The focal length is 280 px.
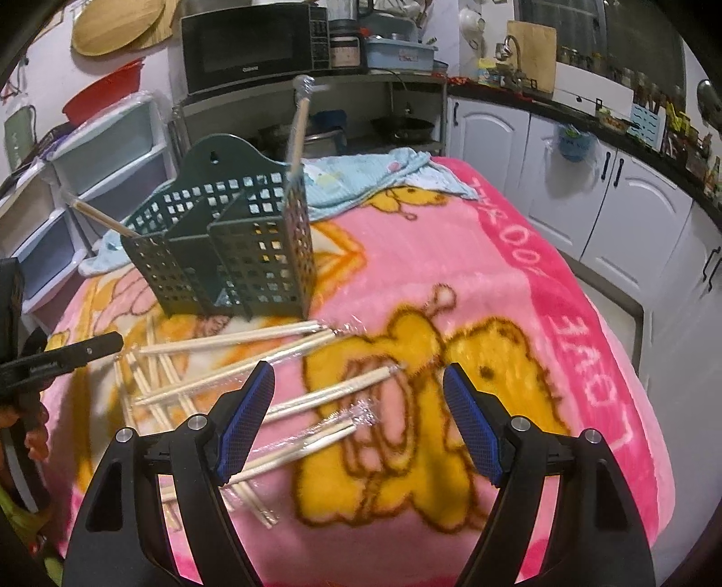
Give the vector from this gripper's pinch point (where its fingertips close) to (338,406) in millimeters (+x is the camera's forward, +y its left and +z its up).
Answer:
(62, 16, -43)

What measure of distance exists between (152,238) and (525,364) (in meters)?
0.341

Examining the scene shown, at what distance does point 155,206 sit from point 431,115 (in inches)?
55.27

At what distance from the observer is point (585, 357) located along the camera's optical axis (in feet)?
0.645

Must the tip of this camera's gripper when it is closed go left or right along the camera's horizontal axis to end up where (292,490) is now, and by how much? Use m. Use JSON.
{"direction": "left", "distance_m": 0.044}

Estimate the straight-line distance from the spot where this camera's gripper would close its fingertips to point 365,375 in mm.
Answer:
78

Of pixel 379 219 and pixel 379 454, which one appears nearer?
pixel 379 454

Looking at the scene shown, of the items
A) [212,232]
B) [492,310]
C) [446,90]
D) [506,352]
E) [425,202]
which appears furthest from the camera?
[446,90]

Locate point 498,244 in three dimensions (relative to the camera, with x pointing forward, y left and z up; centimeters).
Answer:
(32.2, -18.1, 6.7)

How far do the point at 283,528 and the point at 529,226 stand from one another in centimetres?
46.1

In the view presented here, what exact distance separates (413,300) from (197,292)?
20.5 centimetres

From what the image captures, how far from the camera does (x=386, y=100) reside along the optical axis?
4.180 ft

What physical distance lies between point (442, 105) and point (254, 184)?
129.2 centimetres

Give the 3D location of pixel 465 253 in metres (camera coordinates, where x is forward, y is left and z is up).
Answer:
(0.309, -0.127, 0.050)

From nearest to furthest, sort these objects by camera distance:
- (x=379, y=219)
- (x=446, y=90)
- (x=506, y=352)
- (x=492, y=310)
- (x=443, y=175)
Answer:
(x=506, y=352) → (x=492, y=310) → (x=379, y=219) → (x=443, y=175) → (x=446, y=90)

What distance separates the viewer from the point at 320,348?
8.97 inches

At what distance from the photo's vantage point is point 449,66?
3.520ft

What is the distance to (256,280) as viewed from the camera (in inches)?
8.73

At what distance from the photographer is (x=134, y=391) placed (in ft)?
0.628

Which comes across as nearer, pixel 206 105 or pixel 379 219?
pixel 379 219

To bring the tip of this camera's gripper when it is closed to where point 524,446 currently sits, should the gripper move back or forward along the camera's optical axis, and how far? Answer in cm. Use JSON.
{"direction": "back", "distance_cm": 6.9}

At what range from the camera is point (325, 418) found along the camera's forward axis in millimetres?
184

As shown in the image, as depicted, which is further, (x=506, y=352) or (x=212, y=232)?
(x=506, y=352)

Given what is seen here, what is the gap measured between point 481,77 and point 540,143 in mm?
771

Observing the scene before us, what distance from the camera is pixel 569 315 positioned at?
23.1 cm

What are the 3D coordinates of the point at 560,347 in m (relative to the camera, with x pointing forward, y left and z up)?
(0.209, -0.192, -0.048)

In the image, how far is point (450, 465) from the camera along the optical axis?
0.503 feet
